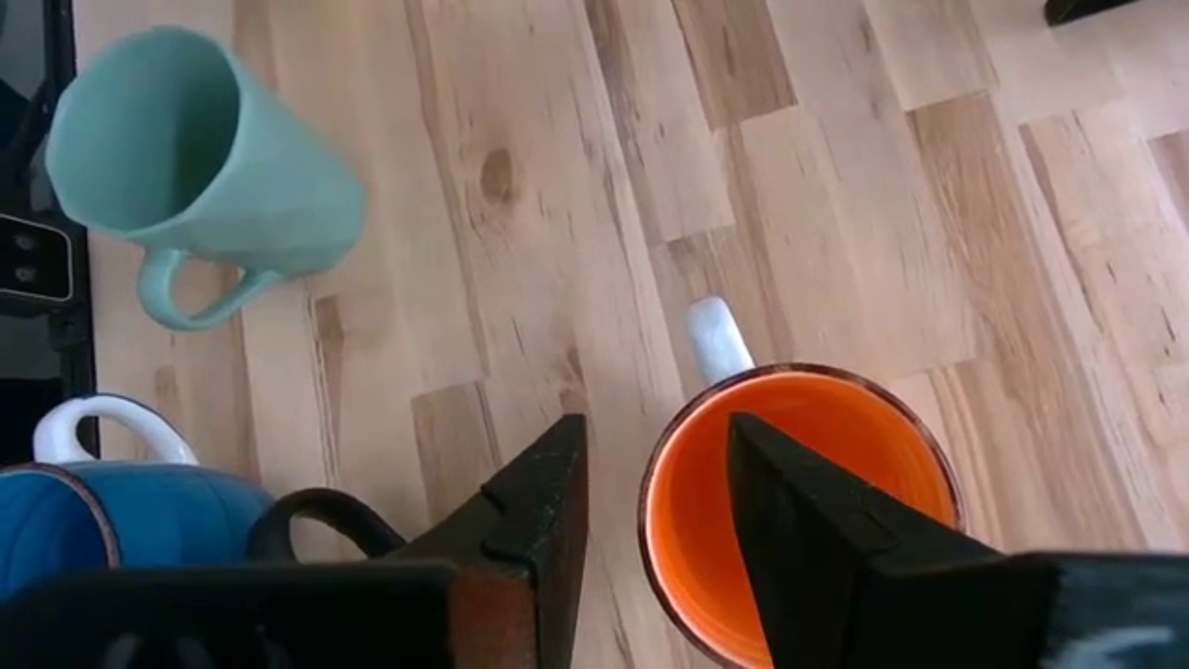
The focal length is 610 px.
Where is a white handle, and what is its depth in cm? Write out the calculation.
Pixel: (719, 350)
Edges: (693, 348), (737, 329)
Size in the image = √((737 − 693)² + (348 − 329)²) = 48 px
Physical size ≈ 1.5 cm
Distance = focal length × physical size ÷ size in the image = 610 × 1.5 ÷ 48 = 19.1 cm
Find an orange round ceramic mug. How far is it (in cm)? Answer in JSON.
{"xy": [831, 409], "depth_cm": 17.8}
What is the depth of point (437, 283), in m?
0.31
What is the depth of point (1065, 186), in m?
0.26
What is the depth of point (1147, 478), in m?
0.24
